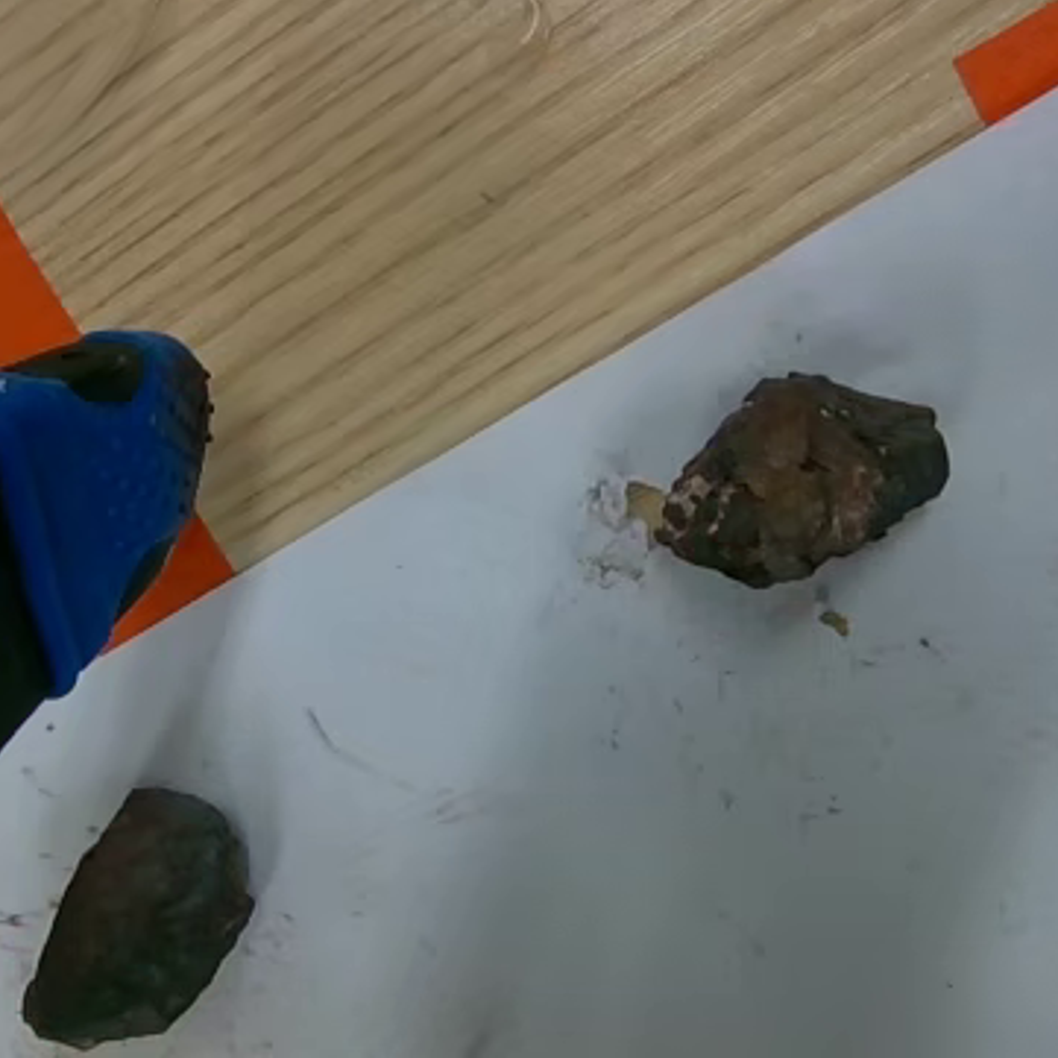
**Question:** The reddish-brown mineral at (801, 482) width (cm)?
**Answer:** 1.8 cm.

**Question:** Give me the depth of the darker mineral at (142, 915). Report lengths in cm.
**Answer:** 12.2 cm.

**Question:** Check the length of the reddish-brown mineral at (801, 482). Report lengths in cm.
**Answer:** 2.7 cm.

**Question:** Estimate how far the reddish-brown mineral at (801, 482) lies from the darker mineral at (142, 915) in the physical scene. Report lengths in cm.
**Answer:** 8.4 cm.

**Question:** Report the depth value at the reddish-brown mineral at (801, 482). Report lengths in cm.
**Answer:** 10.8 cm.

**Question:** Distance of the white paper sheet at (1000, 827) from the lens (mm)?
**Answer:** 128 mm.

